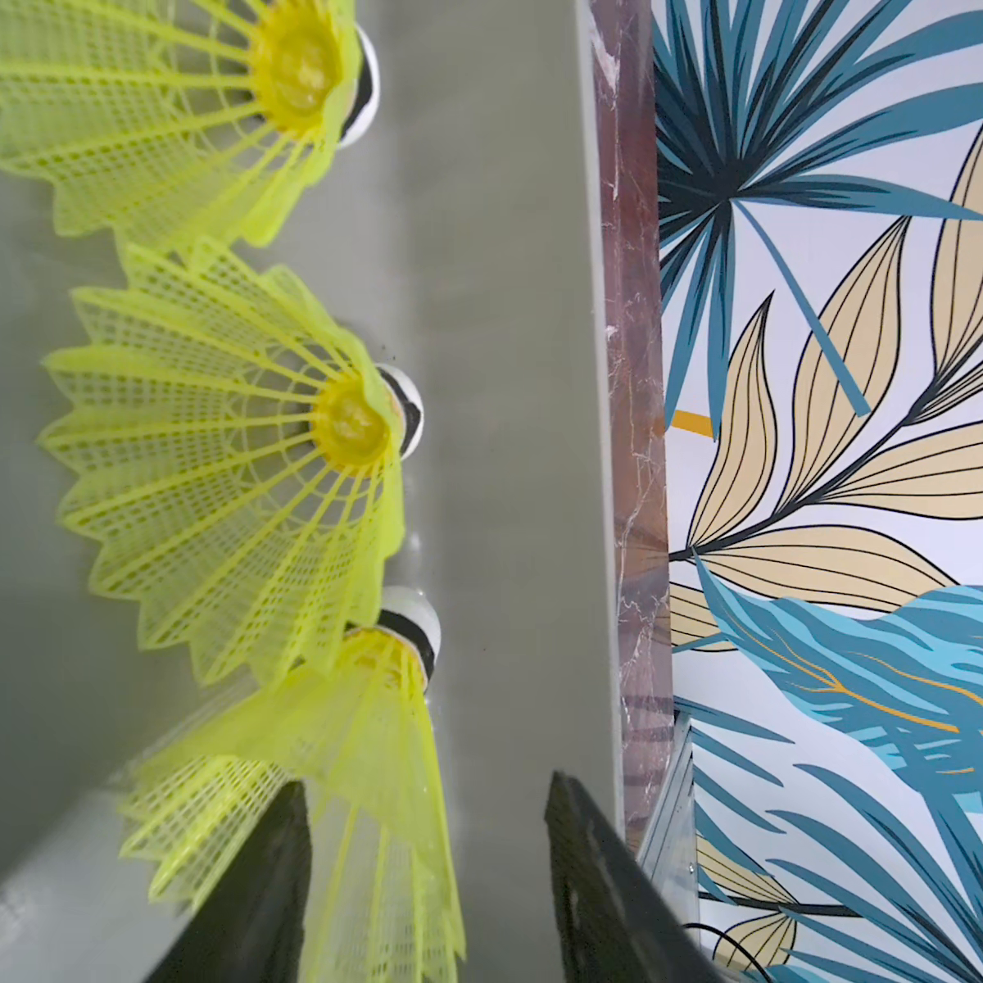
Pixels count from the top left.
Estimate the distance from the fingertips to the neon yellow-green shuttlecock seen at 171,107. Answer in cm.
12.7 cm
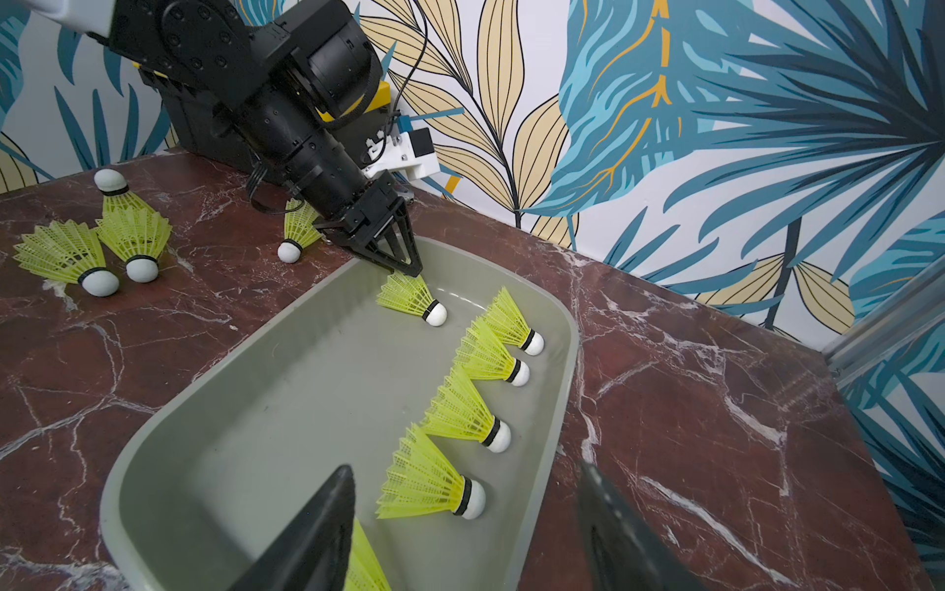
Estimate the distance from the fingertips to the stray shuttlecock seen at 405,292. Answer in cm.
30.0 cm
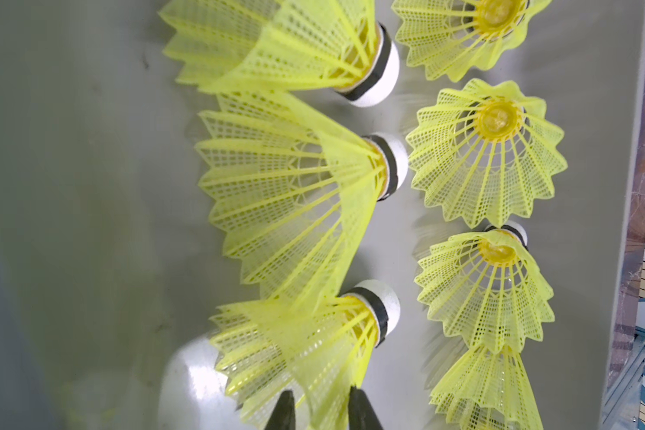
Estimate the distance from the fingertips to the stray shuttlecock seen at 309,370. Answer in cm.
1.5 cm
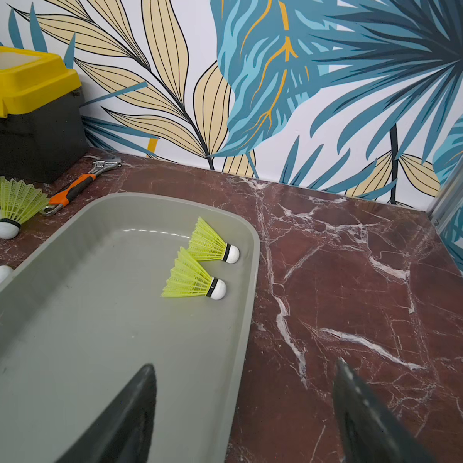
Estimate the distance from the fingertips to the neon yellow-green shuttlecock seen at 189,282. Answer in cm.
26.4 cm
